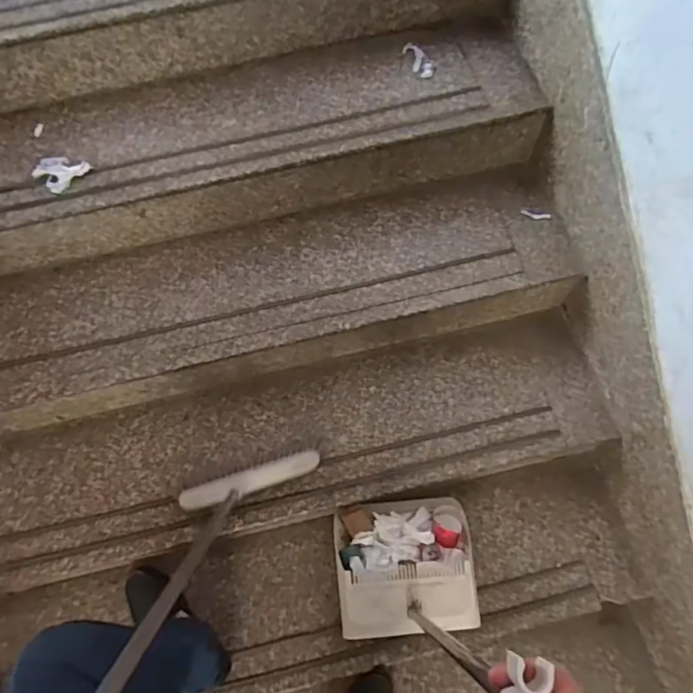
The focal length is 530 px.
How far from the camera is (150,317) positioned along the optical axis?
43.19 inches

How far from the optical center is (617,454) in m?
1.153

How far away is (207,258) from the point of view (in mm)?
1153

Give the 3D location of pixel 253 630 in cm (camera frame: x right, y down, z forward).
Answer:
(-19.8, 60.3, 112.4)

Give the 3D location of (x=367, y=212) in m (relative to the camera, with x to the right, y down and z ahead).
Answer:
(0.048, -0.298, 1.175)

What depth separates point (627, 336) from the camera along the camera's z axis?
1.004 meters

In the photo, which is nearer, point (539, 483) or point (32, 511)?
point (32, 511)

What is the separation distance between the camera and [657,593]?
1.110 m

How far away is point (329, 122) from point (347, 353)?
48.9 centimetres

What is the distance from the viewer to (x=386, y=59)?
45.71 inches

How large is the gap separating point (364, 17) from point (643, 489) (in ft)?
3.786

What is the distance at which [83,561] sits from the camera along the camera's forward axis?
1.064m

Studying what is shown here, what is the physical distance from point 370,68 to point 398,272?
456 millimetres

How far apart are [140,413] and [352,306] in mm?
535

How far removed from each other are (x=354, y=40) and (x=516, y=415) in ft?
2.975

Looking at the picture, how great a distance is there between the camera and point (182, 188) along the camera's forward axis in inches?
40.90

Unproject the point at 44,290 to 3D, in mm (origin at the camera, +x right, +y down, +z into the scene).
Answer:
(-650, -122, 1140)

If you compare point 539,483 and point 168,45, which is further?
point 539,483

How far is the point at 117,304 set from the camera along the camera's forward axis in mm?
1114

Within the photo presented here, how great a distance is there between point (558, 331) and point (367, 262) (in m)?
0.473
